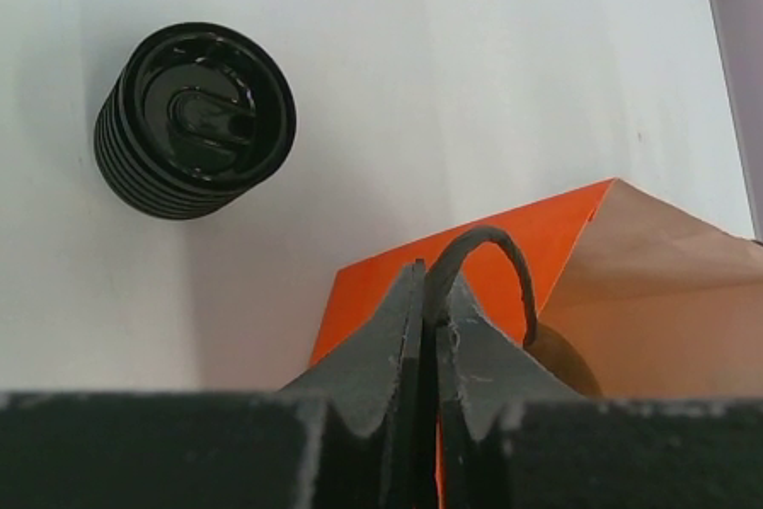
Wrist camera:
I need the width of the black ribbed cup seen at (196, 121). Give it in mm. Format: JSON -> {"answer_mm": 87}
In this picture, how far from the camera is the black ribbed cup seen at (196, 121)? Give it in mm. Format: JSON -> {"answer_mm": 348}
